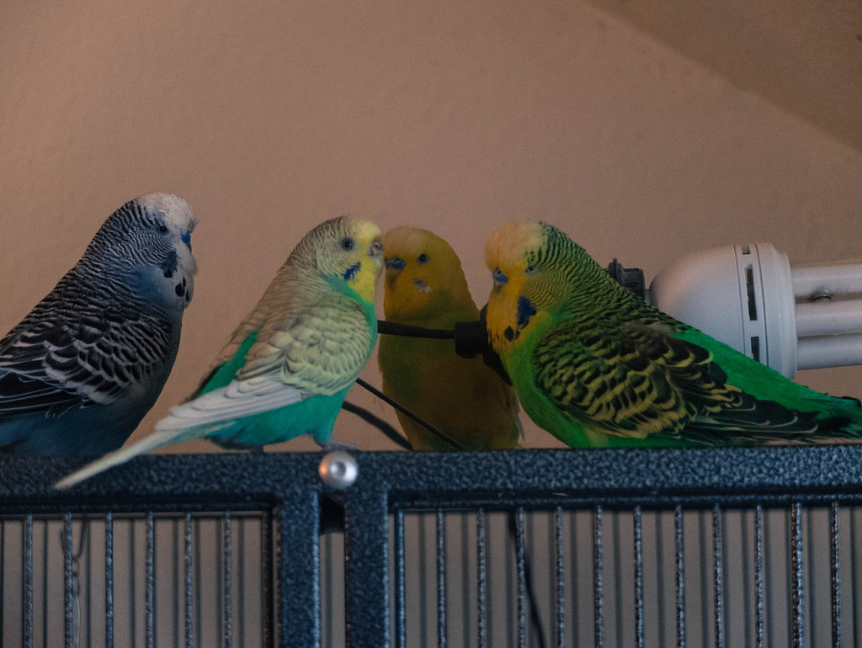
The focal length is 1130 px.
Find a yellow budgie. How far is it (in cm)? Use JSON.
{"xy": [436, 359], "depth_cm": 53.5}
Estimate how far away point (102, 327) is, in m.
0.454
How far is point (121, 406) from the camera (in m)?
0.450
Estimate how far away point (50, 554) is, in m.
0.670
